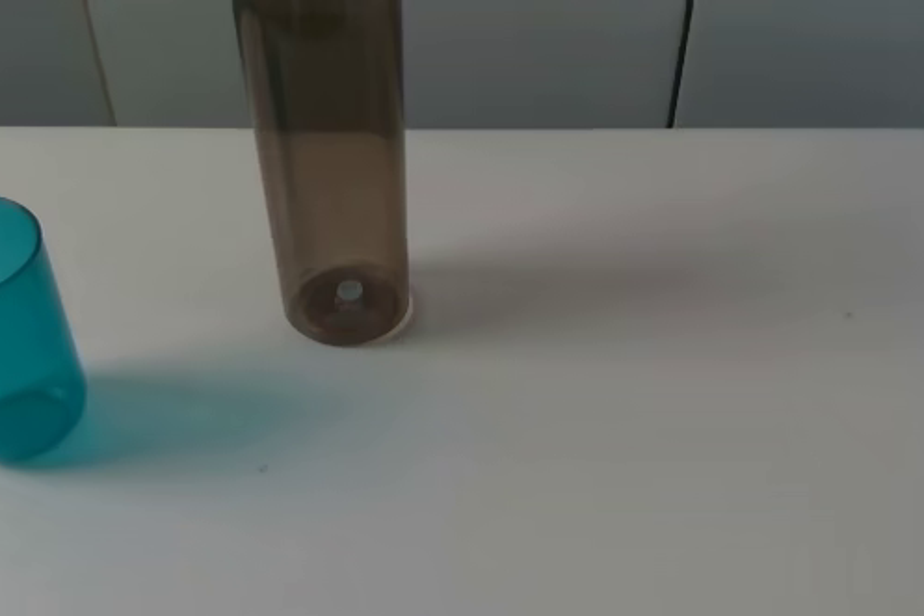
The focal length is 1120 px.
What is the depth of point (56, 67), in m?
0.79
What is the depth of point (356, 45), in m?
0.42
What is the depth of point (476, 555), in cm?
45.1
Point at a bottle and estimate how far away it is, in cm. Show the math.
Position in the image: (324, 177)
Edge pixels: (261, 174), (404, 169)
Apparent span = sqrt((404 - 261)**2 + (174 - 169)**2) = 143 px
True span ~ 6.1 cm
Distance = focal length * true span / apparent span = 1120 * 6.1 / 143 = 47.8 cm
